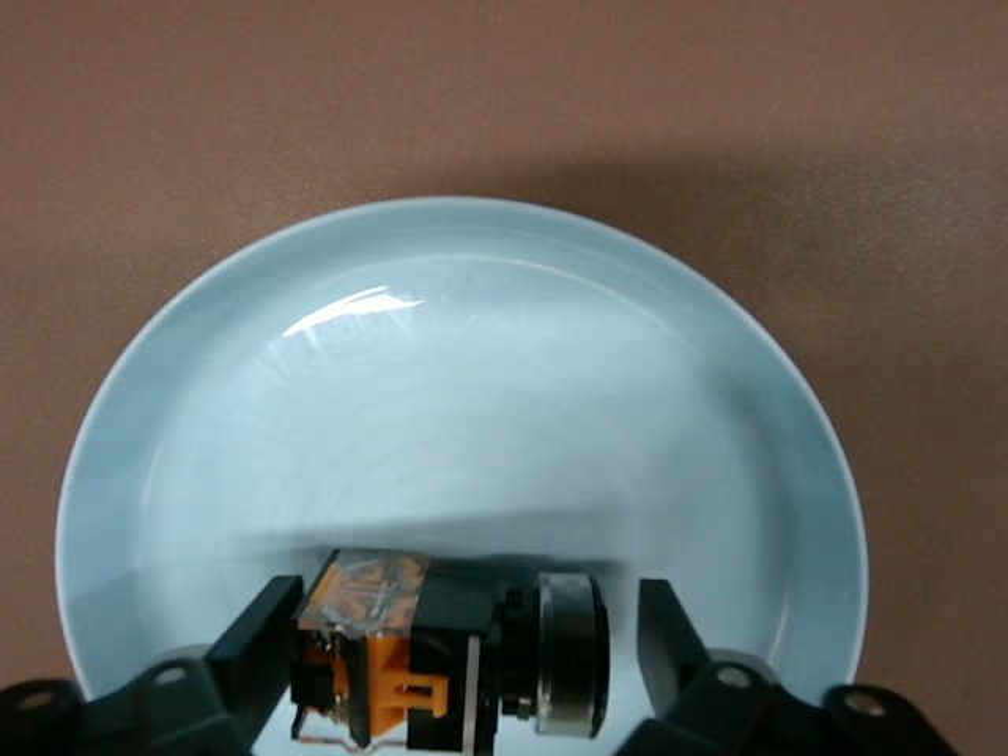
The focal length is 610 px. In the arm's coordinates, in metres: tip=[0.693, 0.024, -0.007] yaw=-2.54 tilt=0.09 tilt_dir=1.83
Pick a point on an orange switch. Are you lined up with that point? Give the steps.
Orange switch: pixel (386, 684)
Spot straight below the gripper: (470, 615)
Offset right in the image ≈ -0.013 m
Offset up in the image ≈ 0.009 m, after correcting for the viewing angle (in raw pixels, the point is below the landing spot)
Image right, in the arm's axes = (cos(yaw), sin(yaw)) = (cos(-2.54), sin(-2.54)) = (-0.824, -0.566)
Image up, in the arm's axes = (-sin(yaw), cos(yaw)) = (0.566, -0.824)
Move = offset right * image right + offset up * image up = -0.013 * (-0.824, -0.566) + 0.009 * (0.566, -0.824) = (0.016, 0.000) m
New position = tip + move = (0.693, 0.024) + (0.016, 0.000) = (0.709, 0.024) m
Distance to move = sqrt(0.016^2 + 0.000^2) = 0.016 m
Lined up (within 0.02 m)? 0.016 < 0.02, so yes
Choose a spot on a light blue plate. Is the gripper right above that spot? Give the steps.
Light blue plate: pixel (473, 363)
Spot straight below the gripper: (470, 615)
Offset right in the image ≈ 0.005 m
Offset up in the image ≈ 0.071 m
Image right, in the arm's axes = (cos(yaw), sin(yaw)) = (cos(-2.54), sin(-2.54)) = (-0.824, -0.566)
Image up, in the arm's axes = (-sin(yaw), cos(yaw)) = (0.566, -0.824)
Move = offset right * image right + offset up * image up = 0.005 * (-0.824, -0.566) + 0.071 * (0.566, -0.824) = (0.036, -0.061) m
New position = tip + move = (0.693, 0.024) + (0.036, -0.061) = (0.729, -0.037) m
Distance to move = sqrt(0.036^2 + (-0.061)^2) = 0.071 m
Lined up (within 0.02 m)? 0.071 >= 0.02, so no
